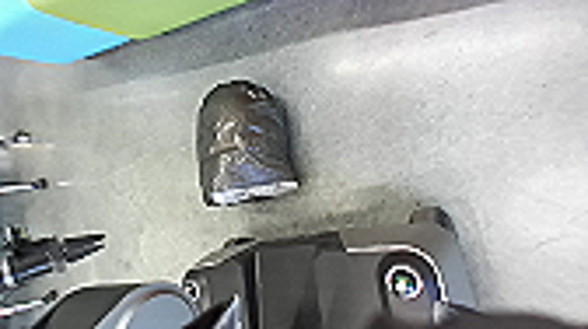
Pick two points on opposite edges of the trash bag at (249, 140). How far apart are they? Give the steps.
Real span: about 24.1 cm
Endpoints: (199, 148), (289, 134)
Span in pixels = sqrt((289 - 199)^2 + (148 - 134)^2) = 91 px
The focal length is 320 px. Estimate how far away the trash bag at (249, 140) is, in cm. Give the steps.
Distance = focal length * real span / span in pixels = 320 * 24.1 / 91 = 84.7 cm
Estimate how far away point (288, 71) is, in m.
0.937
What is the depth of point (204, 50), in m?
1.118
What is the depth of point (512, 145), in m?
0.666
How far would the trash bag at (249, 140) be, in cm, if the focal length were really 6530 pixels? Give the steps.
Distance = focal length * real span / span in pixels = 6530 * 24.1 / 91 = 1729.4 cm
